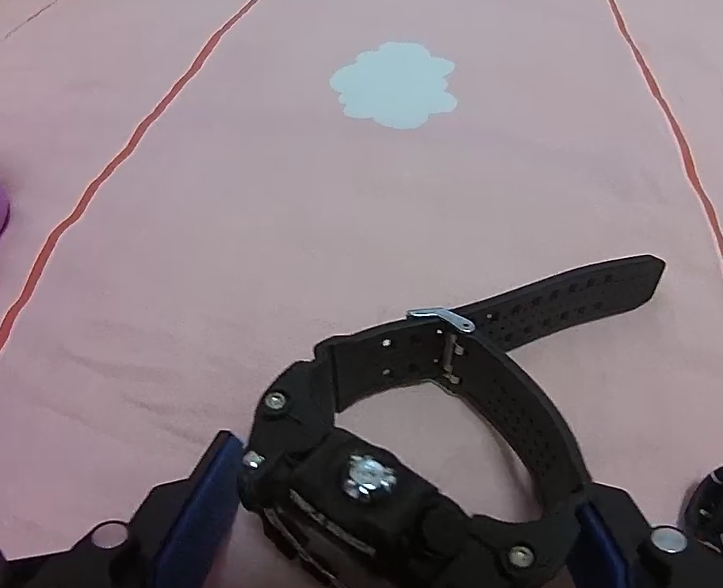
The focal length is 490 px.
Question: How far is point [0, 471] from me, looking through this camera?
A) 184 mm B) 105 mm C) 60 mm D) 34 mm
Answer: B) 105 mm

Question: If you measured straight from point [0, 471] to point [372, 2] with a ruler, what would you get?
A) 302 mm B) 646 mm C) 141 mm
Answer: A) 302 mm

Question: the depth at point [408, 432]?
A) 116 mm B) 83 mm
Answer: A) 116 mm

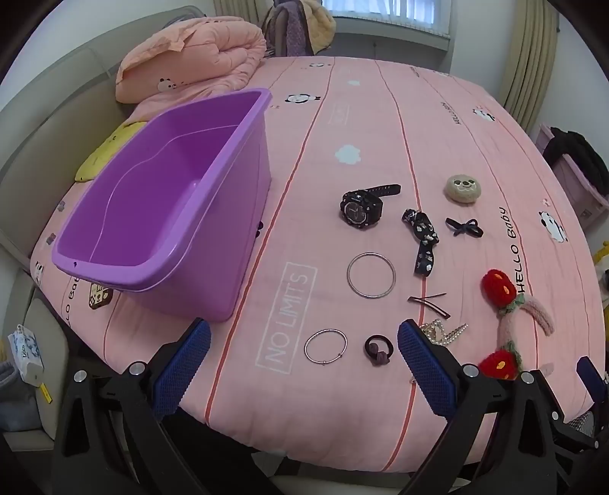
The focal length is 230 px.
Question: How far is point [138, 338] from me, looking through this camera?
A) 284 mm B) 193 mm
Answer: A) 284 mm

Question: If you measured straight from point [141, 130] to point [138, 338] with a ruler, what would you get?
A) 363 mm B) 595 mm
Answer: A) 363 mm

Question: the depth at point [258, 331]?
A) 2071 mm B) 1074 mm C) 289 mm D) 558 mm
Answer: C) 289 mm

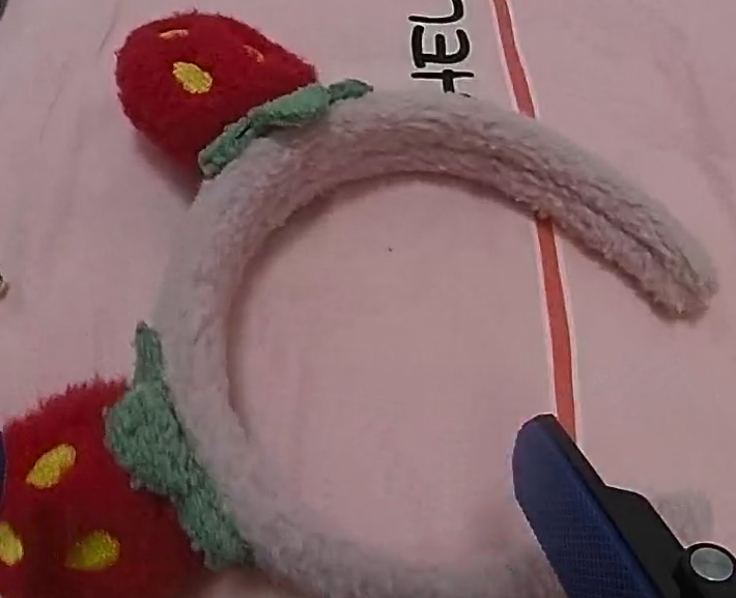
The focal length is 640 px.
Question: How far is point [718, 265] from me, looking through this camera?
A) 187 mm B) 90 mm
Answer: A) 187 mm

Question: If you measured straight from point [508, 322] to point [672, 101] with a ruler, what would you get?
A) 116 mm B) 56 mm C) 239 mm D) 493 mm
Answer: A) 116 mm

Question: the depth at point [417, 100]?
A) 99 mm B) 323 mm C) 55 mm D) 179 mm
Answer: D) 179 mm

